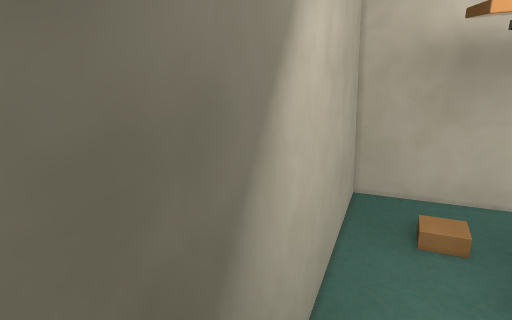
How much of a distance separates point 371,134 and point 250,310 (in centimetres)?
234.5

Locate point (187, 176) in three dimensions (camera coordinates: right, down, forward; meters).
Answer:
(-0.138, 0.033, 0.639)

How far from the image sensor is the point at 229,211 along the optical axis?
817mm

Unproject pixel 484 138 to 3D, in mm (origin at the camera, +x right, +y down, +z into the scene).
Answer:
(1871, -176, 2591)

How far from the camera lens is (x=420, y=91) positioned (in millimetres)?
2662

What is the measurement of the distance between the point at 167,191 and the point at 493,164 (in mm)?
2957

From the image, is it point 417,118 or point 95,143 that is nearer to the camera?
point 95,143

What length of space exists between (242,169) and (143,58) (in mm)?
430

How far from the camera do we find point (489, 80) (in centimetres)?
244.3

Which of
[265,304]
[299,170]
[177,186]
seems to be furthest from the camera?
[299,170]

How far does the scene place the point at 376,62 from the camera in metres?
2.722

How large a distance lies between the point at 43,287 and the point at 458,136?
3027 millimetres

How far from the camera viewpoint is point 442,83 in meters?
2.577

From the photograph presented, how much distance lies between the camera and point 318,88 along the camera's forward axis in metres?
1.555

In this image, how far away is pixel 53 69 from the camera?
0.378 metres

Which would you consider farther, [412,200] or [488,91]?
[412,200]

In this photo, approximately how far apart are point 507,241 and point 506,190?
20.91 inches

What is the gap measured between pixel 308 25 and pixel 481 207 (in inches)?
98.30

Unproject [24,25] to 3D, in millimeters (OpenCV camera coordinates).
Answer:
(-253, -147, 345)

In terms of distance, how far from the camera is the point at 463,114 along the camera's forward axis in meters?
2.593

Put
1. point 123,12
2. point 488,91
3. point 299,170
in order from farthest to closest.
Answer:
point 488,91, point 299,170, point 123,12

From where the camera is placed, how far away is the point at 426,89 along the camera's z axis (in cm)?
263.9

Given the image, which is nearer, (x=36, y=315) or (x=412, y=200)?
(x=36, y=315)
